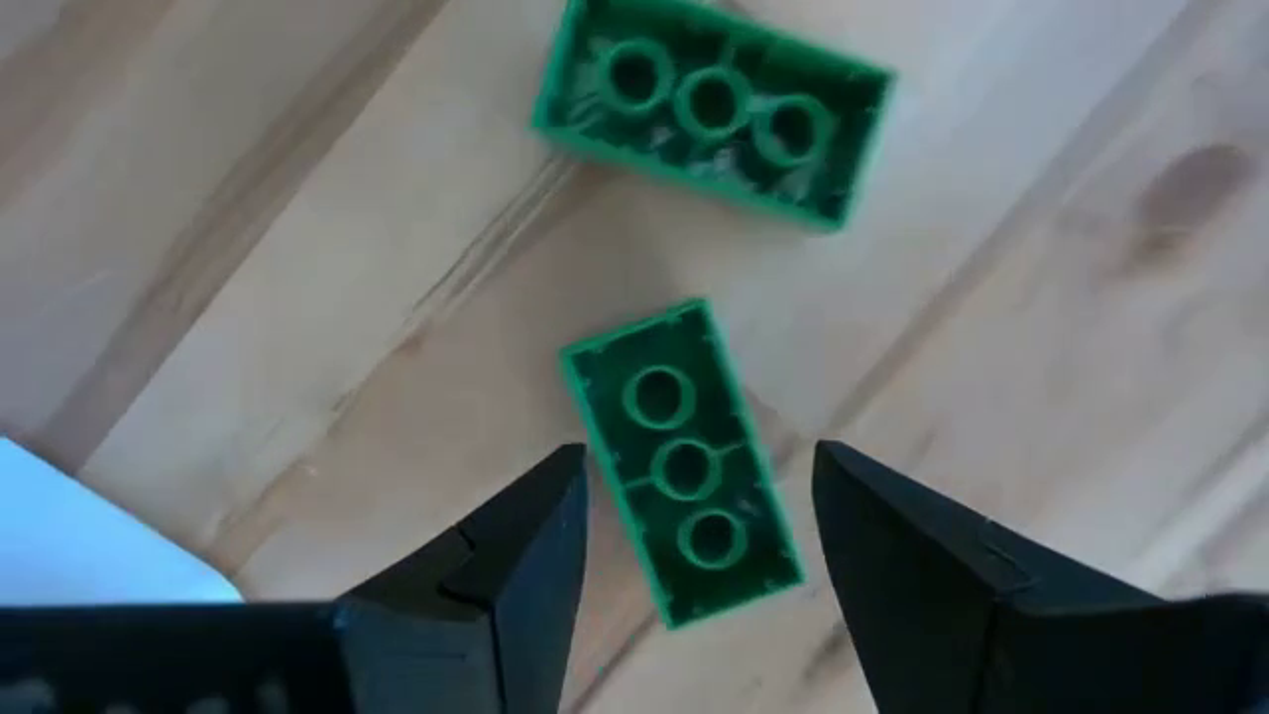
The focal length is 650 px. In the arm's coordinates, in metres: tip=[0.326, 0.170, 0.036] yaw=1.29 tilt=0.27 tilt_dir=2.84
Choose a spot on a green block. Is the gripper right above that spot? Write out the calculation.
Green block: pixel (677, 447)
Going straight down, the gripper lands at: (699, 439)
Error right in the image ≈ -0.004 m
Error up in the image ≈ -0.001 m
Image right, in the arm's axes = (cos(yaw), sin(yaw)) = (cos(1.29), sin(1.29)) = (0.277, 0.961)
Image up, in the arm's axes = (-sin(yaw), cos(yaw)) = (-0.961, 0.277)
Move = error right * image right + error up * image up = -0.004 * (0.277, 0.961) + (-0.001) * (-0.961, 0.277) = (0.000, -0.004) m
Goal = tip + move = (0.326, 0.170) + (0.000, -0.004) = (0.326, 0.166) m
Distance to move = sqrt(0.000^2 + (-0.004)^2) = 0.004 m
Lined up (within 0.02 m)? 0.004 < 0.02, so yes
